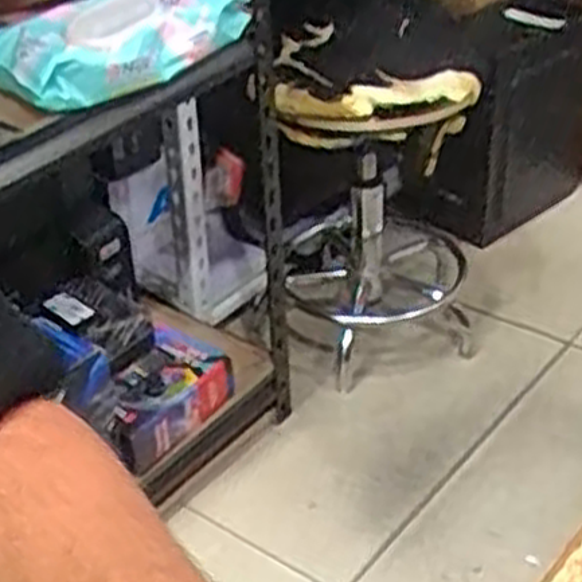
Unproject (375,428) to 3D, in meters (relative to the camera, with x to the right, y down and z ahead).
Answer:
(0.127, 0.206, 1.536)

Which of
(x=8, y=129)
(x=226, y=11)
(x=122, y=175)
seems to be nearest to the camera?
(x=8, y=129)

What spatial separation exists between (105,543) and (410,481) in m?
1.245

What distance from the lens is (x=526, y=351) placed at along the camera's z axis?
166.3 centimetres

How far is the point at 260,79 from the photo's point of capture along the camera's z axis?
49.76 inches

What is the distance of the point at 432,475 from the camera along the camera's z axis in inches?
57.02

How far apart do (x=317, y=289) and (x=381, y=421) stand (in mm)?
312

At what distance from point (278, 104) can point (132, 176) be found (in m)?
0.336

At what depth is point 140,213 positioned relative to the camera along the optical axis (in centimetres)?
166.6

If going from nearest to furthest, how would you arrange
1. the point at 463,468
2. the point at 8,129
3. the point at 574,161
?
the point at 8,129 → the point at 463,468 → the point at 574,161

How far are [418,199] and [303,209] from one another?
281mm

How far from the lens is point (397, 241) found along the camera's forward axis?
1831 millimetres

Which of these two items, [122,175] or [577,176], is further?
[577,176]

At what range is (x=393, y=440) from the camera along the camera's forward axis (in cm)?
150.7

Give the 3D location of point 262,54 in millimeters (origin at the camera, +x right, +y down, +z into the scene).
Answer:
(-33, -276, 1201)

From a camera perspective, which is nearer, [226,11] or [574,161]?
[226,11]

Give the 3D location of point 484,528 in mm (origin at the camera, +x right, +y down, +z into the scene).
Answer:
(256, 316, 1366)

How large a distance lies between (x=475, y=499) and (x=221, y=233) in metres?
0.701

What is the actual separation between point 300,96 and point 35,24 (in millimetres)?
386

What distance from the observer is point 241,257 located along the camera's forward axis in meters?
1.789

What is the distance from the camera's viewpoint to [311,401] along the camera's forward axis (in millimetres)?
1583

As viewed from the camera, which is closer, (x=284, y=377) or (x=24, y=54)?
(x=24, y=54)

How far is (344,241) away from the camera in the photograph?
1.767 meters
